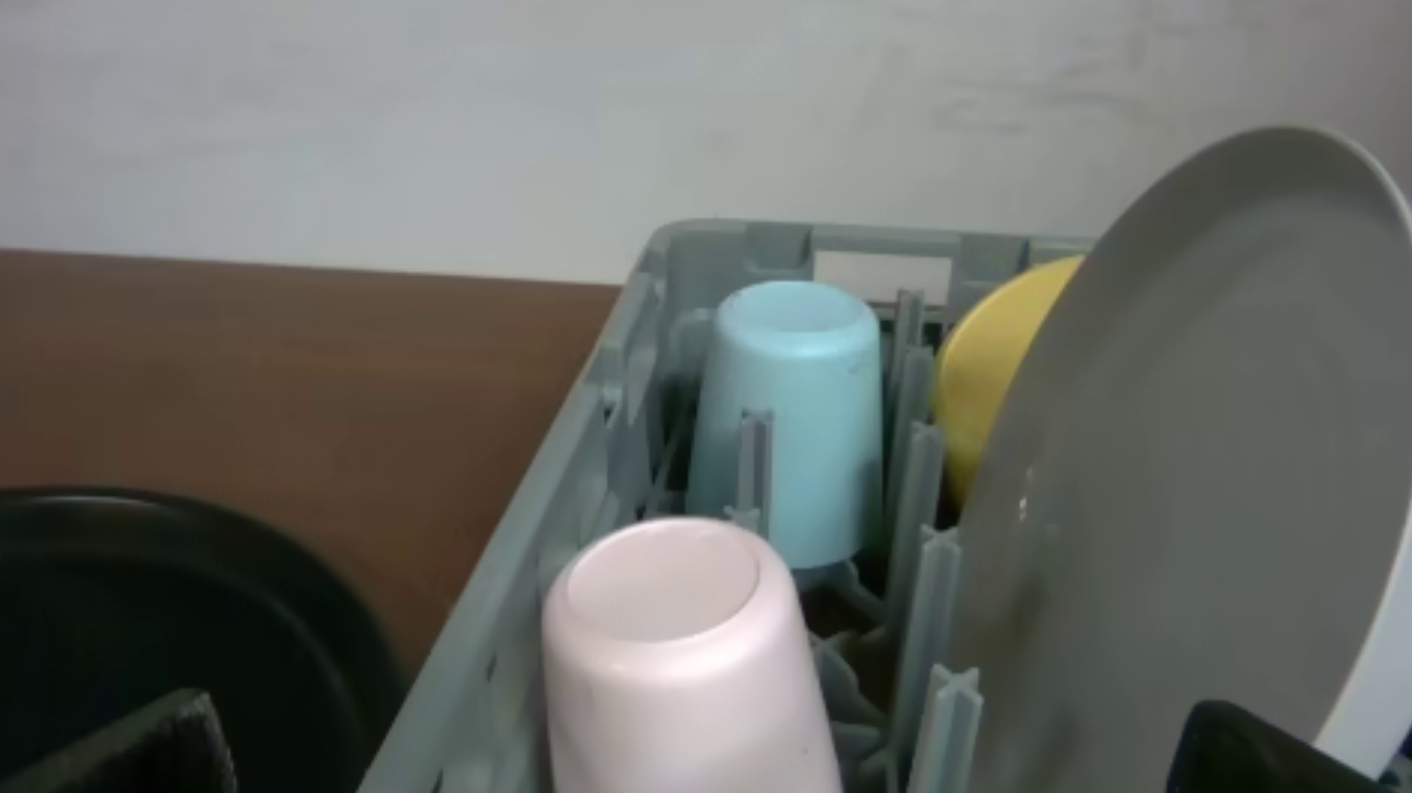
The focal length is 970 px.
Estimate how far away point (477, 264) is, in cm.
65.4
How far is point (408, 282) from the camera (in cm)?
65.0
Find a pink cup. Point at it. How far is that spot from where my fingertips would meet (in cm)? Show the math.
Where the fingertips would meet: pixel (683, 745), depth ≈ 9.5 cm
Pink cup: pixel (680, 707), depth ≈ 19.8 cm
Forward = object depth − fingertip depth = 19.8 − 9.5 = 10.3 cm
Right of the fingertips ≈ -0.1 cm
Down from the fingertips ≈ 3.0 cm
Straight-line distance = √(forward² + right² + down²) = √(10.3² + (-0.1)² + 3.0²) = 10.7 cm
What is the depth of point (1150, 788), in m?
0.211
